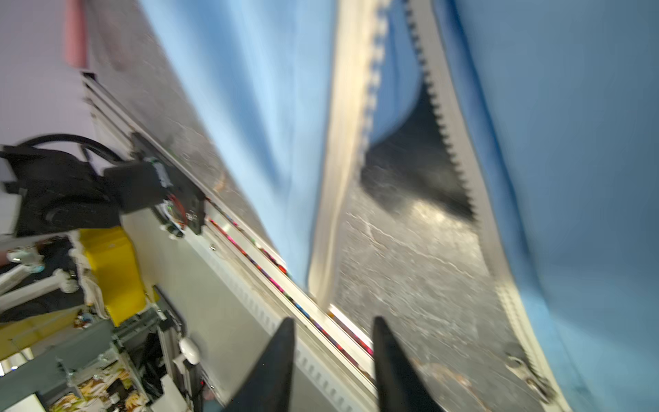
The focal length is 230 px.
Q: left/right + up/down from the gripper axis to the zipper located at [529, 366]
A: Right 11.4 centimeters and down 5.2 centimeters.
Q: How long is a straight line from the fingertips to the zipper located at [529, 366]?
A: 12.6 centimeters.
